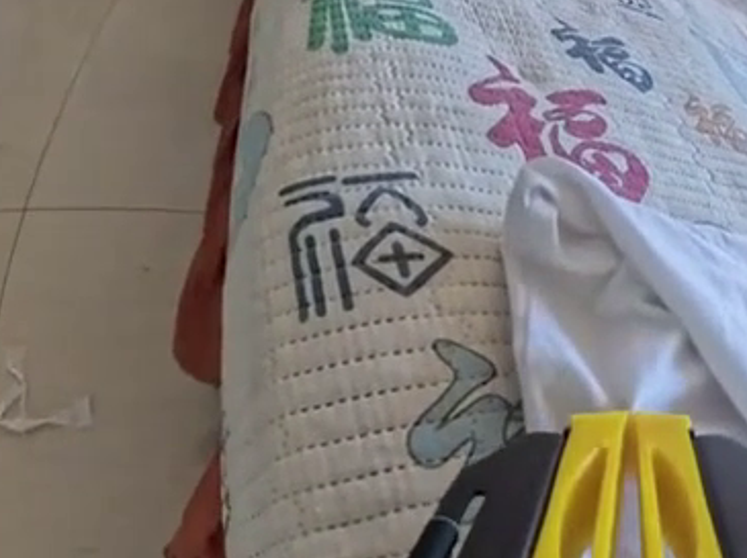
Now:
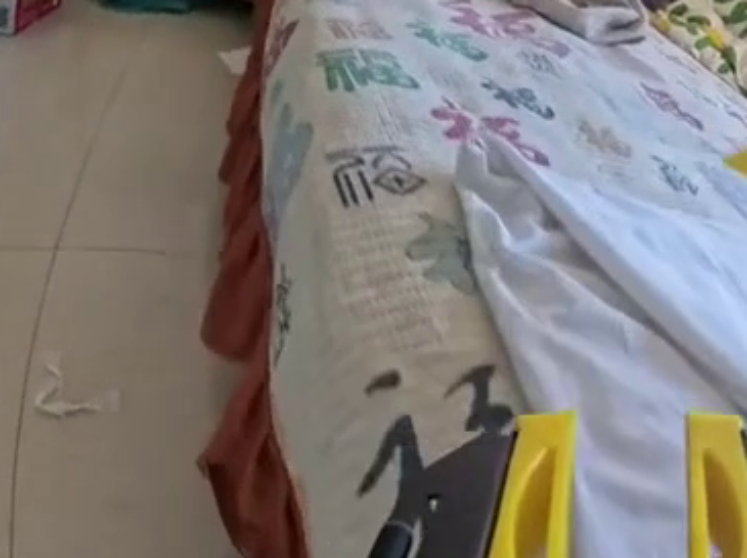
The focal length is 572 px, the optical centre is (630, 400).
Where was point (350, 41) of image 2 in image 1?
out of view
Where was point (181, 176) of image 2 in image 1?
[177, 108]
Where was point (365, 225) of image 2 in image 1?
[337, 368]
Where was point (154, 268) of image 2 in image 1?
[135, 231]
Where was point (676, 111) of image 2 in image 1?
out of view
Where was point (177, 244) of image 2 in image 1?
[164, 198]
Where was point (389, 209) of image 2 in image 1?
[382, 327]
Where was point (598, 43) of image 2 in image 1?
out of view
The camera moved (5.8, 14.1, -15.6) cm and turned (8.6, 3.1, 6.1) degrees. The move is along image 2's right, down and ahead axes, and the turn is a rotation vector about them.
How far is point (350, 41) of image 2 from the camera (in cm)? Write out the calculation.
Match in image 1: out of view, so can't triangulate
Depth ≈ 49.8 cm
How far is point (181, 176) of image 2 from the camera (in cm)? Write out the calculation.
Match in image 1: (177, 108)
Lens distortion: too large to triangulate
Depth ≈ 82.0 cm
